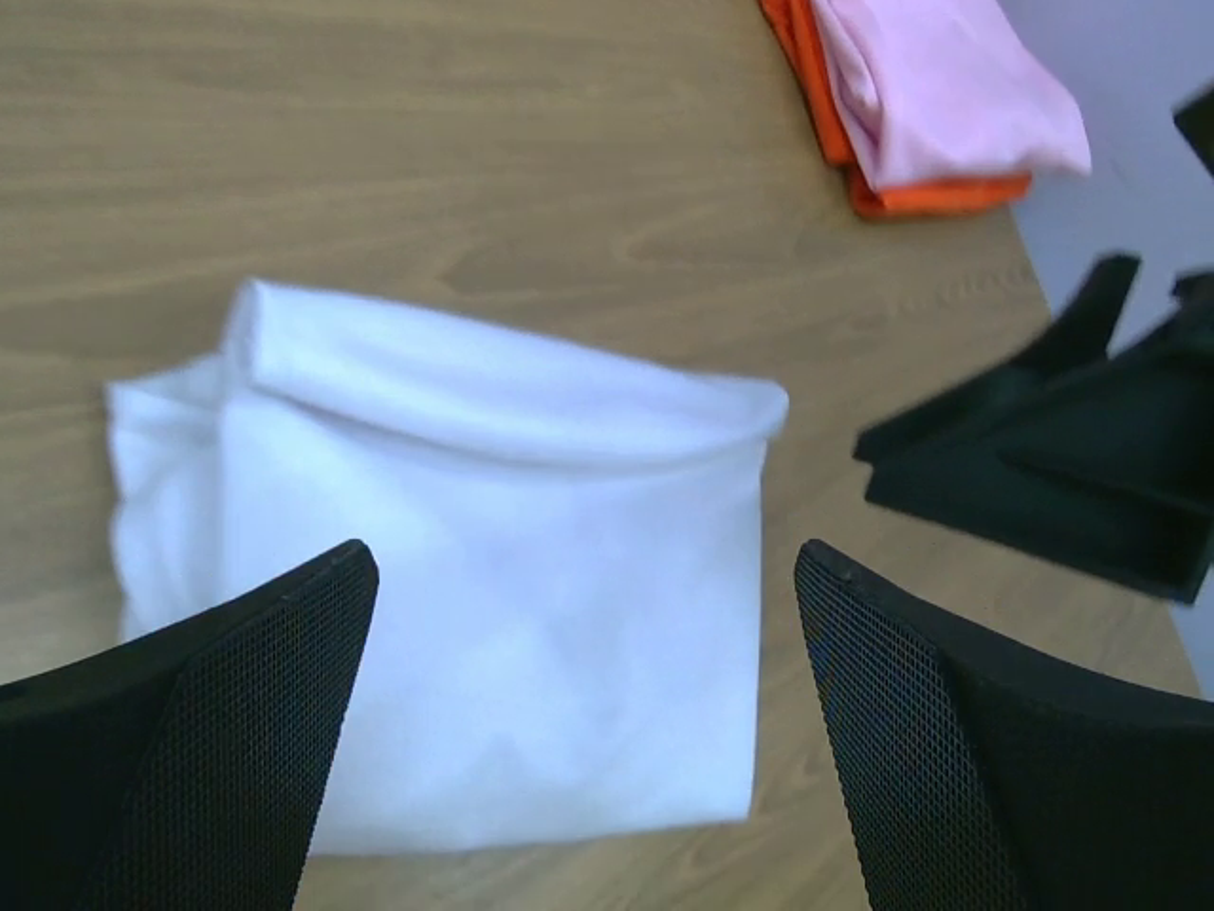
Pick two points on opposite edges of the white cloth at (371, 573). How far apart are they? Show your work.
Real size ≈ 25.6 cm
Endpoints: (115, 550), (759, 609)
Size in the image = √((759 − 115)² + (609 − 550)²) = 647 px
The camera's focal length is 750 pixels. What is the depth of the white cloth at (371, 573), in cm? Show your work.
Depth = focal length × real size ÷ size in the image = 750 × 25.6 ÷ 647 = 29.7 cm
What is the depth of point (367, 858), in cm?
25.6
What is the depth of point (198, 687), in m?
0.087
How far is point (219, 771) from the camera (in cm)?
9.2
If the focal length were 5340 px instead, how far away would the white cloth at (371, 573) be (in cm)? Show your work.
Depth = focal length × real size ÷ size in the image = 5340 × 25.6 ÷ 647 = 211.3 cm
